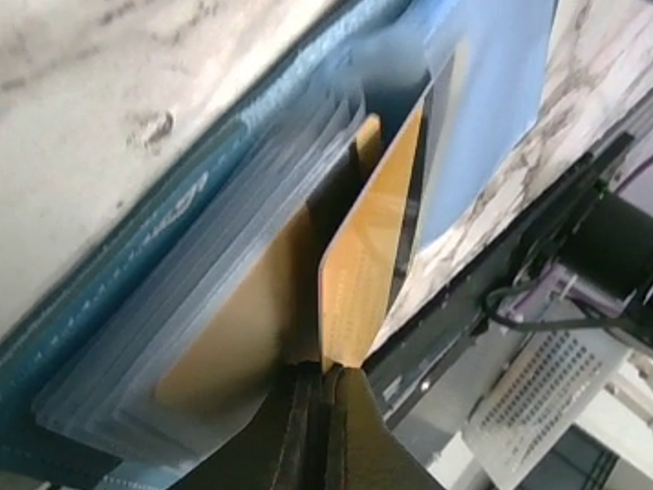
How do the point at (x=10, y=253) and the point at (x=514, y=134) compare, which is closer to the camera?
point at (x=10, y=253)
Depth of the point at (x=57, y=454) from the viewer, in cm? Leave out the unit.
11.0
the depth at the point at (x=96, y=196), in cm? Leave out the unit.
9.1
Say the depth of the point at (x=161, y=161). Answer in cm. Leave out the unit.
9.8
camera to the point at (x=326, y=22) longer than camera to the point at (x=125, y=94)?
yep
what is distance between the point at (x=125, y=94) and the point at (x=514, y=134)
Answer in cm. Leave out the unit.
13.8
